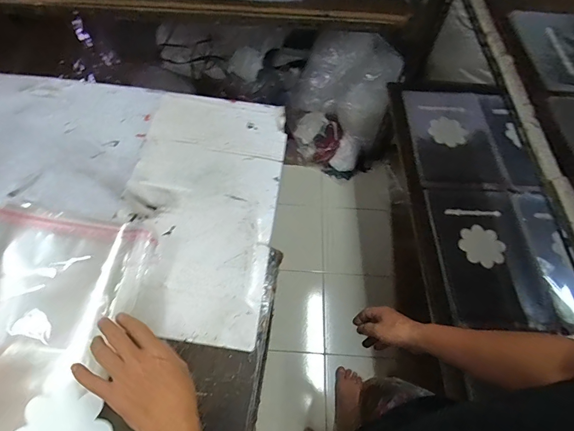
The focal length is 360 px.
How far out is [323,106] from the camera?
5.396 feet

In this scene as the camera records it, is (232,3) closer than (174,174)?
No

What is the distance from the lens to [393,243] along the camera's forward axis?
4.846ft

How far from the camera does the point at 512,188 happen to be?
1.085m

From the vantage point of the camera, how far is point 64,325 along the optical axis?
48.3 centimetres

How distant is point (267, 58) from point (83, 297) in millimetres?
1538

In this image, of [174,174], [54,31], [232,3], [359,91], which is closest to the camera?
[174,174]

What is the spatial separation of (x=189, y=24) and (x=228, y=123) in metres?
1.288

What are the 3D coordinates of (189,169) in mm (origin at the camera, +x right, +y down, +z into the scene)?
(-177, -84, 636)

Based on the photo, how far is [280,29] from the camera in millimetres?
1627

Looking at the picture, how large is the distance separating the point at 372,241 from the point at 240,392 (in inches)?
44.00

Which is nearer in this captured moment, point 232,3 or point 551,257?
point 551,257

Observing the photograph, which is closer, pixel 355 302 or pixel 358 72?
pixel 355 302

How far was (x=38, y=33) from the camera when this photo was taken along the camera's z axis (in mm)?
1729

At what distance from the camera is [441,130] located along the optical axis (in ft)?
3.936

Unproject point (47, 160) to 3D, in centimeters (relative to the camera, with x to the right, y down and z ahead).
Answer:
(-44.3, -10.2, 63.6)

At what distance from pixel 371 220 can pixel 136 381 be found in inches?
51.03

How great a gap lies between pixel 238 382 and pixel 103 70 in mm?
1866

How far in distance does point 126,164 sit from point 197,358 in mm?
362

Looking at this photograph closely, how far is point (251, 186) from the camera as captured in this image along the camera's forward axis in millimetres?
624

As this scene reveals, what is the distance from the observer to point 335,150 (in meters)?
1.623

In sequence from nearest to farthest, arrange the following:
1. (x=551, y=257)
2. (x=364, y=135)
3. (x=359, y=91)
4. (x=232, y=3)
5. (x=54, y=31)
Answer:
(x=551, y=257), (x=232, y=3), (x=359, y=91), (x=364, y=135), (x=54, y=31)

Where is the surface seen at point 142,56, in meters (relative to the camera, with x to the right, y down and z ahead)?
(-0.744, -0.816, 1.795)
